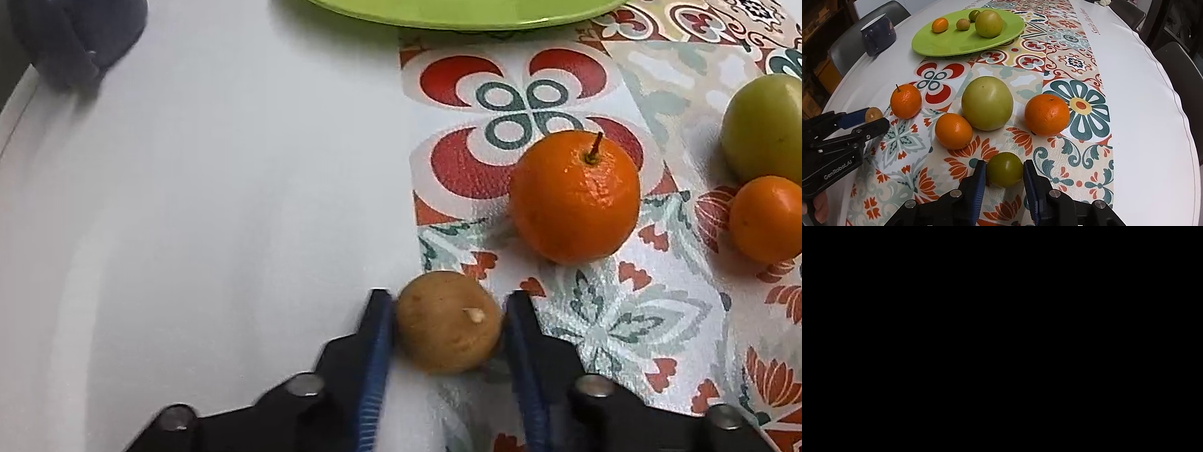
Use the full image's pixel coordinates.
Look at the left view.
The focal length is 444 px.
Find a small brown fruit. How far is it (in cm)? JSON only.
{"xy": [449, 332], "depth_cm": 10.1}
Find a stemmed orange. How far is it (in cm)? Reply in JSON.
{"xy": [575, 197], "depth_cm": 11.4}
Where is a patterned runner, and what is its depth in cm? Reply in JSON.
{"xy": [599, 314], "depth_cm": 12.7}
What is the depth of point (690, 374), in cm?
11.4
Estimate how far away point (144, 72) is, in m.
0.198
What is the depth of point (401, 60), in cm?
19.2
